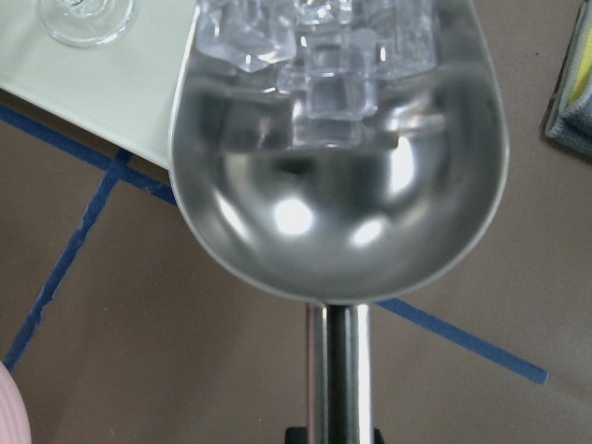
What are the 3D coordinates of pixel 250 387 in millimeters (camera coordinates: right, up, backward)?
(-30, -109, -285)

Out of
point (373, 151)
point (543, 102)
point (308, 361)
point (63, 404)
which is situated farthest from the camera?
point (543, 102)

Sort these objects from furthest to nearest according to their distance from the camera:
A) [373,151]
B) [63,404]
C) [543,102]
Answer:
[543,102] > [63,404] > [373,151]

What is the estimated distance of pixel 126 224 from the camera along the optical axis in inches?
11.59

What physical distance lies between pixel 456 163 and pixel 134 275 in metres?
0.23

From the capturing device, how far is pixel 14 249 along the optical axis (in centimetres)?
29.2

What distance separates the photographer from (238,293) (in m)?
0.29

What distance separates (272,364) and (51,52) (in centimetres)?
26.5

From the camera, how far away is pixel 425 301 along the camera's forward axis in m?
0.29

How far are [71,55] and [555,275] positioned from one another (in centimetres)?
37.0

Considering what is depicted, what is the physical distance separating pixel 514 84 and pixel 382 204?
23.2cm

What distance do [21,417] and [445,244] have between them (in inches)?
9.57

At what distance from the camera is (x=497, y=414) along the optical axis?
0.940 ft

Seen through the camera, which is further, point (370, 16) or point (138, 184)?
point (138, 184)

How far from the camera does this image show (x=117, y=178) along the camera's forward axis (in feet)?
0.97

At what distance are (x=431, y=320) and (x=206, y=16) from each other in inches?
9.18

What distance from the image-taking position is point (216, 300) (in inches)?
11.43

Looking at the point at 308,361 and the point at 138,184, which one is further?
the point at 138,184

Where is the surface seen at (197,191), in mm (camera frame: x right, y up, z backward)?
(-31, 10, -138)

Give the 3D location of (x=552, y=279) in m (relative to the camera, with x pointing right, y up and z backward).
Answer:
(0.176, -0.040, -0.296)

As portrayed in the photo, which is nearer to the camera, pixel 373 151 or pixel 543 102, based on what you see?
pixel 373 151

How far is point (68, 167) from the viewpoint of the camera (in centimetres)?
29.7

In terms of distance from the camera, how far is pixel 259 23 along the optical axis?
0.15 m
